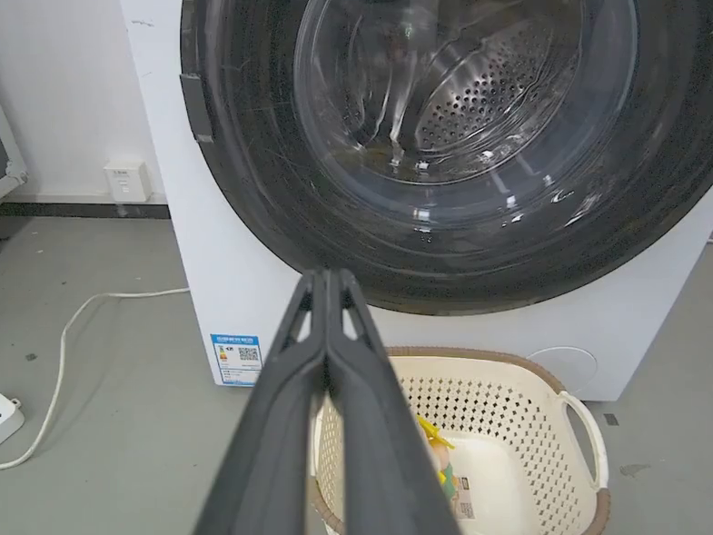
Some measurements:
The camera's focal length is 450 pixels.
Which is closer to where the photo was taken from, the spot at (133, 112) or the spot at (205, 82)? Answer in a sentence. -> Looking at the spot at (133, 112) and the spot at (205, 82), the camera sits closer to the spot at (205, 82).
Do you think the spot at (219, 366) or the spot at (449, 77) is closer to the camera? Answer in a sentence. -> From the camera's viewpoint, the closer of the spot at (219, 366) and the spot at (449, 77) is the spot at (449, 77).
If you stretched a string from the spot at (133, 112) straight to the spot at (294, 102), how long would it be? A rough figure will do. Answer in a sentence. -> The distance separating the spot at (133, 112) and the spot at (294, 102) is roughly 76 cm.
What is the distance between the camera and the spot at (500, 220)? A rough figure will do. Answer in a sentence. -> From where the picture was taken, the spot at (500, 220) is about 48 cm away.
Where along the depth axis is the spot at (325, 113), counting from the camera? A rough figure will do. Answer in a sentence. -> From where the picture was taken, the spot at (325, 113) is about 45 cm away.
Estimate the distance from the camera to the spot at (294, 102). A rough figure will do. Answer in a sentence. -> From the viewpoint of this photo, the spot at (294, 102) is 43 cm away.
